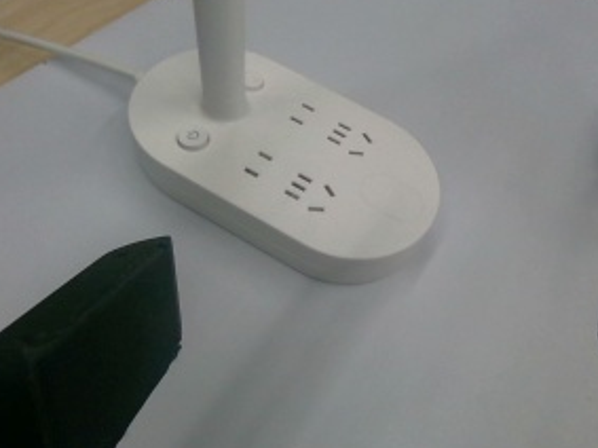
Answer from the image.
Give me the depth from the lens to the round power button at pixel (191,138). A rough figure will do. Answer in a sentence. The round power button at pixel (191,138) sits about 24 centimeters away.
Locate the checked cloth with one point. I'd need a view that shows the checked cloth, and this one doesn't.
